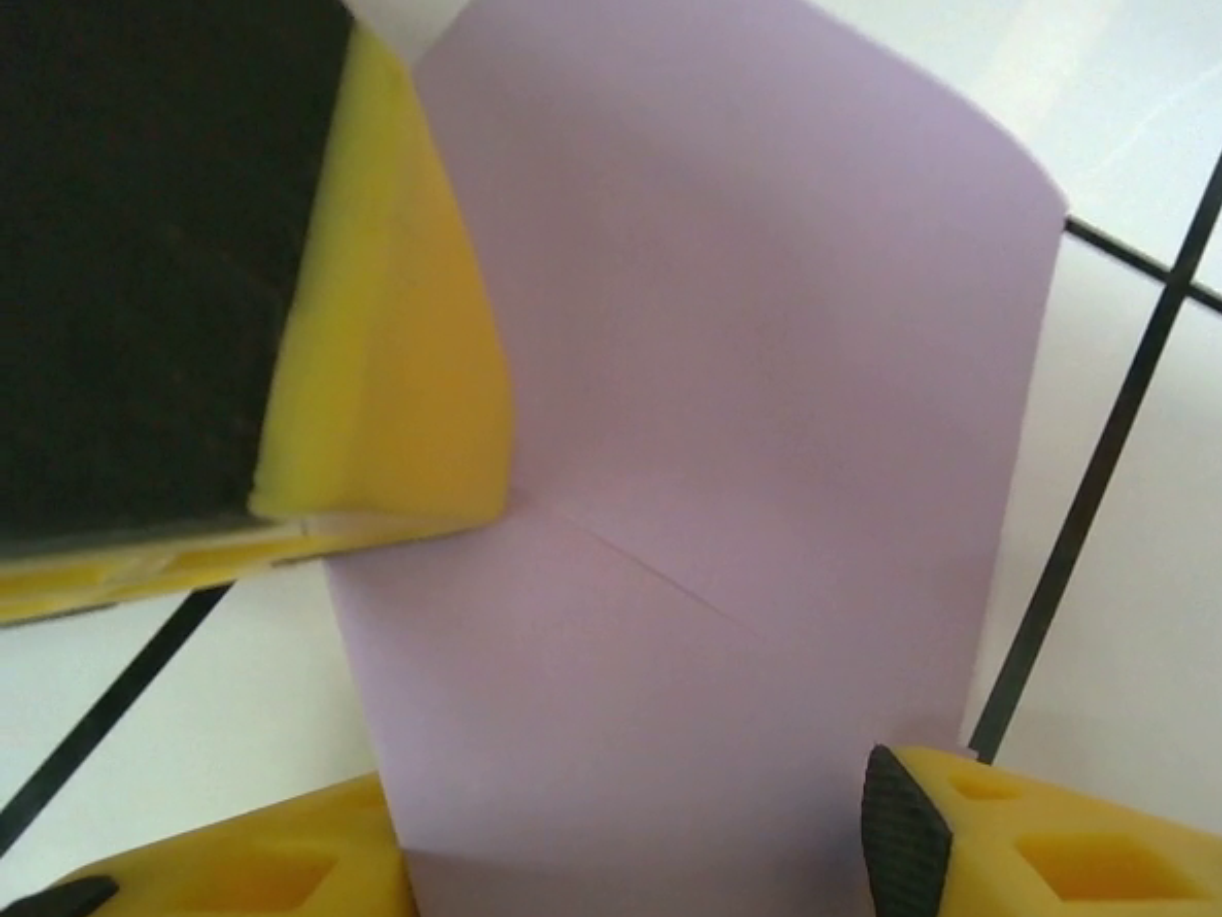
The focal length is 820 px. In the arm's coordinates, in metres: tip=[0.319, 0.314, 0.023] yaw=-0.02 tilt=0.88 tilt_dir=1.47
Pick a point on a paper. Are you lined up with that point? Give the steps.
Paper: pixel (767, 254)
Where the gripper would land if lowered straight down: (675, 796)
Gap right in the image ≈ 0.016 m
Gap up in the image ≈ 0.081 m
Image right, in the arm's axes = (cos(yaw), sin(yaw)) = (cos(-0.02), sin(-0.02)) = (1.000, -0.020)
Image up, in the arm's axes = (-sin(yaw), cos(yaw)) = (0.020, 1.000)
Move = gap right · image right + gap up · image up = 0.016 · (1.000, -0.020) + 0.081 · (0.020, 1.000) = (0.018, 0.081) m
Goal = tip + move = (0.319, 0.314) + (0.018, 0.081) = (0.337, 0.395) m
Length of the move = √(0.018² + 0.081²) = 0.083 m
Lined up (within 0.02 m)? 0.083 ≥ 0.02, so no
